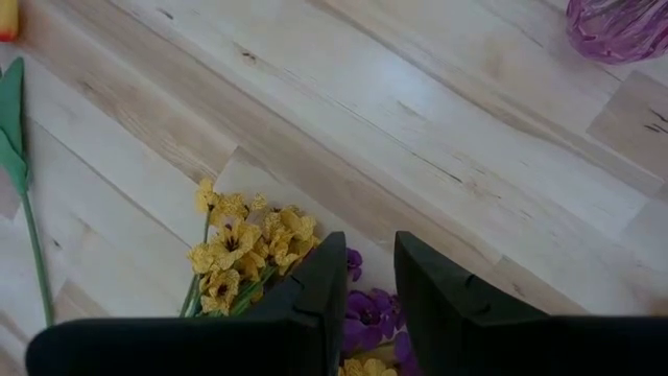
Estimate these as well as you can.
**Question:** In the wrist camera, up or down from the end effector centerline, how far is the orange tulip in centimeters? Number only. Positive means up.
**Answer:** 8.4

**Question:** For alignment with the green leaf near 13,78, how much vertical motion in the tool frame does the gripper need in centimeters? Number only. Count up as positive.
**Answer:** 4.3

**Question:** Is the orange tulip right of the gripper or left of it?
**Answer:** left

**Question:** How far must the jaws travel forward to reach the level of the orange tulip in centimeters? Number only.
**Answer:** 20.8

**Question:** left shift needed to align gripper with the green leaf near 13,78? Yes or no?
**Answer:** yes

